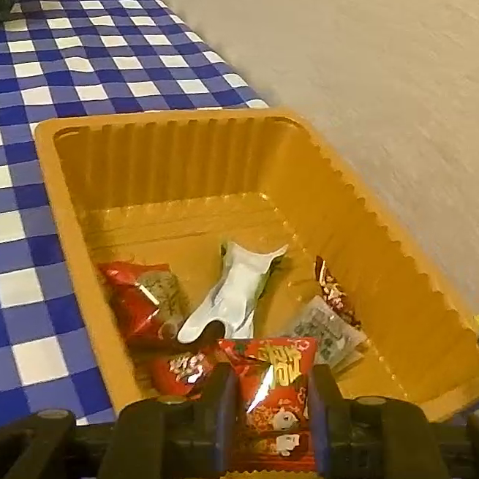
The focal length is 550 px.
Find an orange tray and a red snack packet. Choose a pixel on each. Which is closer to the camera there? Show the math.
Orange tray: pixel (169, 184), depth ≈ 40.7 cm
Red snack packet: pixel (148, 303), depth ≈ 30.0 cm
Depths: 30.0 < 40.7
Closer to the camera: red snack packet
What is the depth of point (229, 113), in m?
0.41
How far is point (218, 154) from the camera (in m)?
0.42
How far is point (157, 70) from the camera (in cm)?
56.3
